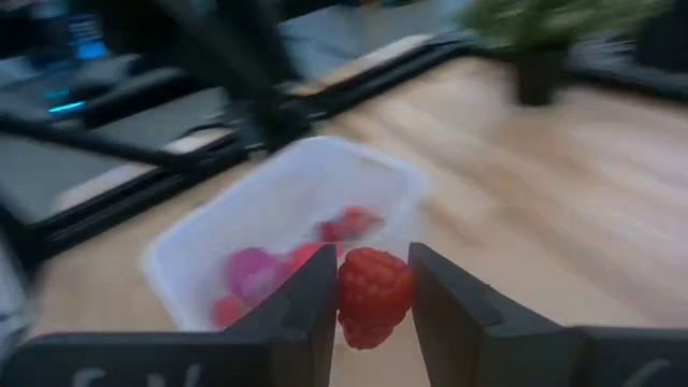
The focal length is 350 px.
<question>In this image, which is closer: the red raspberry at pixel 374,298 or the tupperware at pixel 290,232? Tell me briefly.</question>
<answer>The red raspberry is closer to the camera.</answer>
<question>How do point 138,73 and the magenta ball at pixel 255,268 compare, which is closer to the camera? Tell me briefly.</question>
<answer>The magenta ball at pixel 255,268 is closer.</answer>
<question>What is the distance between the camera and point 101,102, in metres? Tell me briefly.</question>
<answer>It's about 0.735 m away.</answer>
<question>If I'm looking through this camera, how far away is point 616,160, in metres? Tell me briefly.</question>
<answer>About 0.353 m.</answer>
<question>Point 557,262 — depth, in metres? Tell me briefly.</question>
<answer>0.283 m, roughly.</answer>
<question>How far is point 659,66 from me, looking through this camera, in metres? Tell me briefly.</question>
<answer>Its depth is about 0.421 m.</answer>
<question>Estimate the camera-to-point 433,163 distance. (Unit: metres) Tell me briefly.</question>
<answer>That's 0.417 m.</answer>
